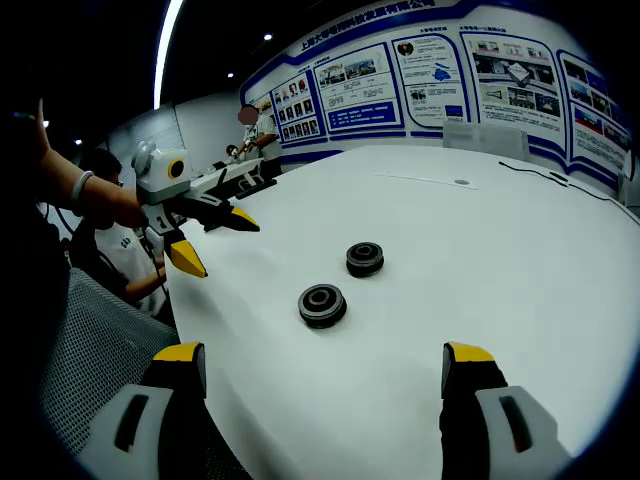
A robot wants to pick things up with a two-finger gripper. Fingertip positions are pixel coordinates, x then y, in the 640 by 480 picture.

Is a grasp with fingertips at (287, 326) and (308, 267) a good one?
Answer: No

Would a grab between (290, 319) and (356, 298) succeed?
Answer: Yes

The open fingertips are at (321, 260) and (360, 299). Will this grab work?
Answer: No

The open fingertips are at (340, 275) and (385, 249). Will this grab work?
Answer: Yes

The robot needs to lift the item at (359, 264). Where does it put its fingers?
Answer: [[337, 265], [392, 259]]

